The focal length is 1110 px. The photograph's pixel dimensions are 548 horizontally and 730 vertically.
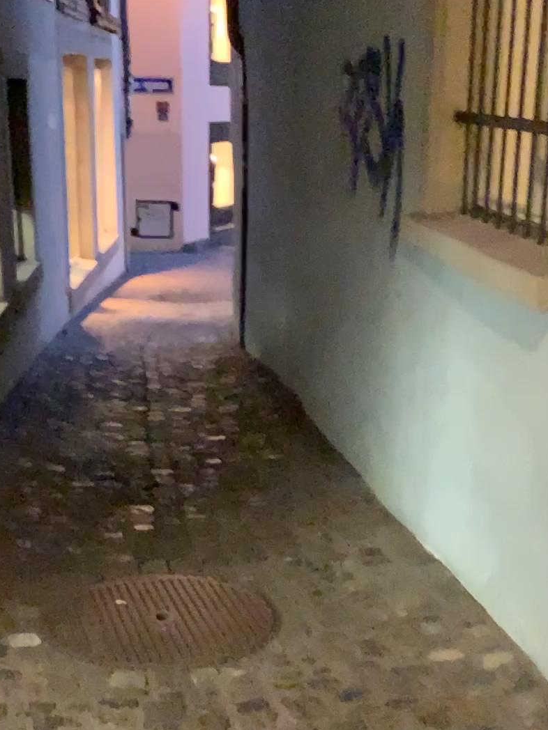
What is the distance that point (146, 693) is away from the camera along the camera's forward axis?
2.81 meters

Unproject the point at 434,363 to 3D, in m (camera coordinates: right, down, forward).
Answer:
(0.54, 0.00, 3.79)

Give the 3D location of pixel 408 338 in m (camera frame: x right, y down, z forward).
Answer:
(0.49, -0.10, 4.08)

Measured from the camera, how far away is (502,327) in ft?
10.5

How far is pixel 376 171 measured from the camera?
450 cm

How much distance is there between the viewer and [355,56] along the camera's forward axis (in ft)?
15.1

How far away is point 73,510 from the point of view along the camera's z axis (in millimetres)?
4242

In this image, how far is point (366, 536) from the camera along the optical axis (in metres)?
3.98

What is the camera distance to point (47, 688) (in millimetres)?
2809

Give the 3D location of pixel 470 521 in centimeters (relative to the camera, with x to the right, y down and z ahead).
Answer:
(60, 48, 340)

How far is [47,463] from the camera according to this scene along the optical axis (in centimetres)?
482

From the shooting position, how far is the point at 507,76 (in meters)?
3.40

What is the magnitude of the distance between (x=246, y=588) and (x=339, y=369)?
168cm
